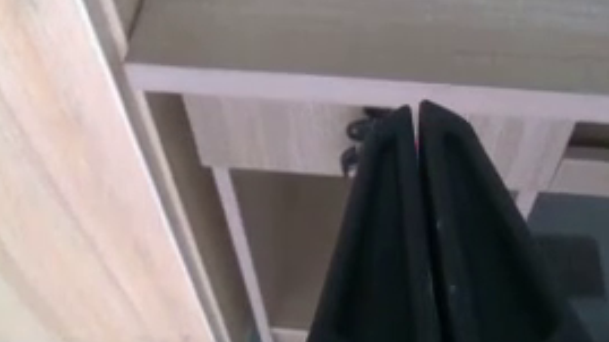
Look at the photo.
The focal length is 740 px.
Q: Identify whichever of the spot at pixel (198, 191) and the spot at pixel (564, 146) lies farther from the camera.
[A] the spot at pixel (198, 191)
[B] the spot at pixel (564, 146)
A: [A]
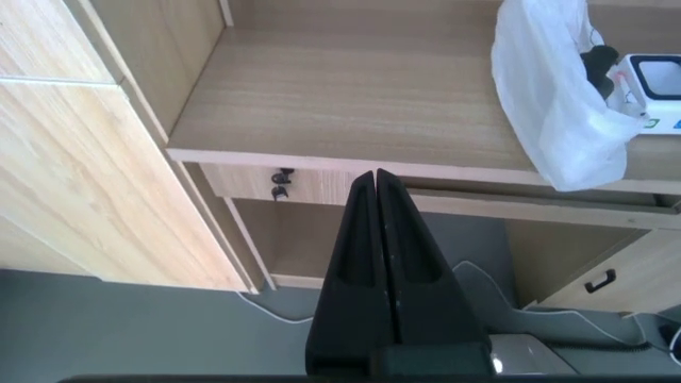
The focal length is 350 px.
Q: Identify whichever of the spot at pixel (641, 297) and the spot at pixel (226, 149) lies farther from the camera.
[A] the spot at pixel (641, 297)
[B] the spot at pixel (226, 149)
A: [A]
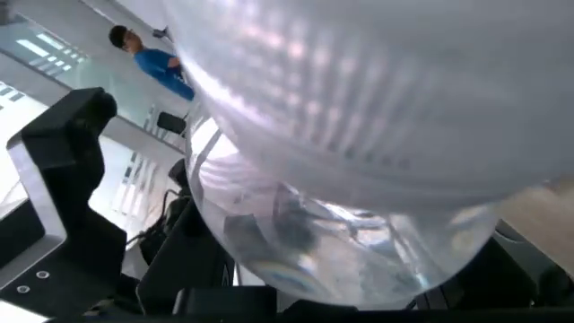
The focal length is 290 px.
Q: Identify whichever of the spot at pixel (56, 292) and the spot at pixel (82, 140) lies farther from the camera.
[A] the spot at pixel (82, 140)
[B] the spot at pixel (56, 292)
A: [B]
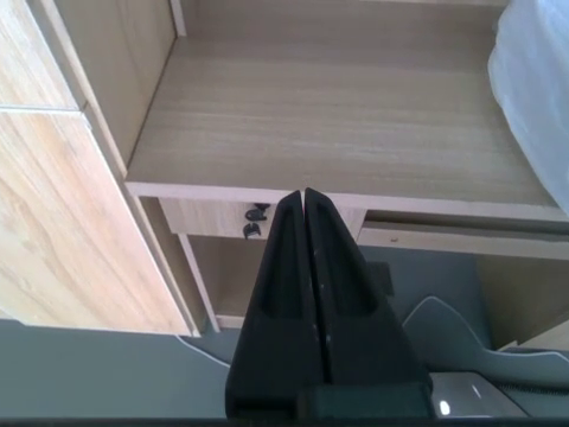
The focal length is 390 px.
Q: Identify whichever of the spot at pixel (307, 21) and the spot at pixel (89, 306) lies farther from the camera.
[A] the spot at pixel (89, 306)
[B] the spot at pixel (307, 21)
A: [A]
